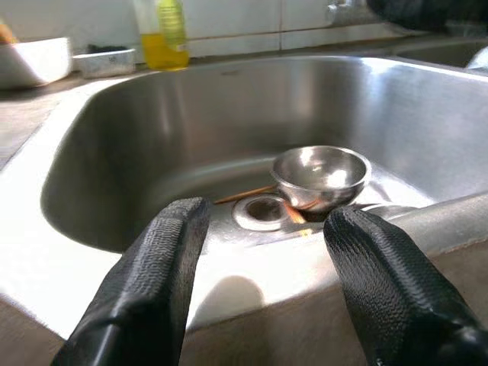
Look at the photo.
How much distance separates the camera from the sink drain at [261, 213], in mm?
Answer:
Roughly 514 mm from the viewpoint.
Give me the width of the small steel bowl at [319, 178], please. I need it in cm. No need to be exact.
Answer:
Around 14 cm across.
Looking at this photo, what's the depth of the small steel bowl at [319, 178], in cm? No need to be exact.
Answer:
I'd say 52 cm.
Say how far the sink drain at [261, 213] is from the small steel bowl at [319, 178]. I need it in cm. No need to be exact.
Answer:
Approximately 11 cm.
